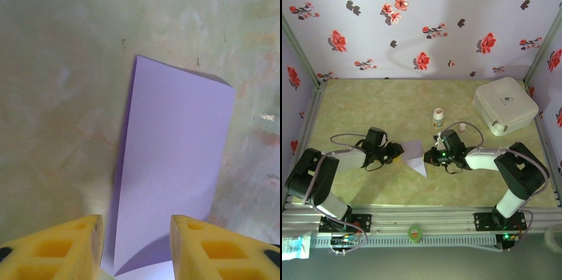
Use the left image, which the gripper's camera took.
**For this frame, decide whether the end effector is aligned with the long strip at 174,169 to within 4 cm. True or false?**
True.

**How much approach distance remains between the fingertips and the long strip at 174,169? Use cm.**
~4.1 cm.

